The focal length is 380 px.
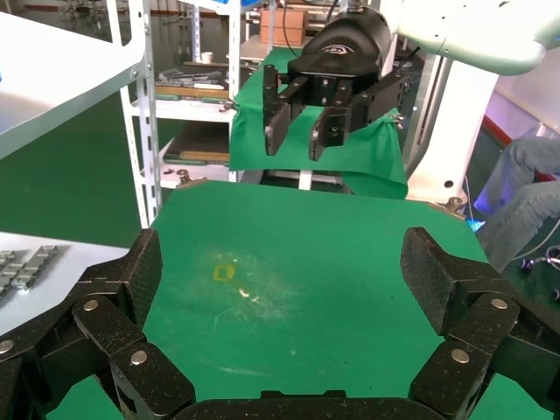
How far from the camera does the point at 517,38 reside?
1.651ft

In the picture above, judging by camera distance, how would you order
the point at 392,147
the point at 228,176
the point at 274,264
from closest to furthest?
the point at 274,264
the point at 392,147
the point at 228,176

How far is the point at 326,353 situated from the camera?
1.582ft

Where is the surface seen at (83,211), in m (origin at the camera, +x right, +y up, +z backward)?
(-1.065, -0.007, -1.985)

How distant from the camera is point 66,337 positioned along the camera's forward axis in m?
0.097

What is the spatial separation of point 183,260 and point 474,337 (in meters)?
0.541

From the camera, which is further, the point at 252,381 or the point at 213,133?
the point at 213,133

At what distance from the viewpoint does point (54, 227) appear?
185.7 centimetres

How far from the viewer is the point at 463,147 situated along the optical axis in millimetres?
1833

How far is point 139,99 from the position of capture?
0.601m

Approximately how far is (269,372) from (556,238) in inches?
96.69

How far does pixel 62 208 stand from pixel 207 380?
1.916 meters

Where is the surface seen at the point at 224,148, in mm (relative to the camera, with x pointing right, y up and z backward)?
(-282, 309, -1901)

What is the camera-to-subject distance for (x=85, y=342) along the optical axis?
0.096 m

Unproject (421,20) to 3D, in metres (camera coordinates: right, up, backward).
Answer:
(0.180, 0.243, -0.502)

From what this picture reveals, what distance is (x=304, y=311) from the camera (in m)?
0.536

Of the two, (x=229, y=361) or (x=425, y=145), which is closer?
(x=229, y=361)

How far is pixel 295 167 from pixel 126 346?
4.498ft

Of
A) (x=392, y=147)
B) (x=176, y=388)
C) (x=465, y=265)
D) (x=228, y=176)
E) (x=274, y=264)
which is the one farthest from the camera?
(x=228, y=176)

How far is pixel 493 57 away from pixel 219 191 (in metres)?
0.505

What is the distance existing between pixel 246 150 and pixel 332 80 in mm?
1083

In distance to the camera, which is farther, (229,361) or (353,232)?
(353,232)

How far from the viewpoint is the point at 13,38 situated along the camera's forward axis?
0.462m
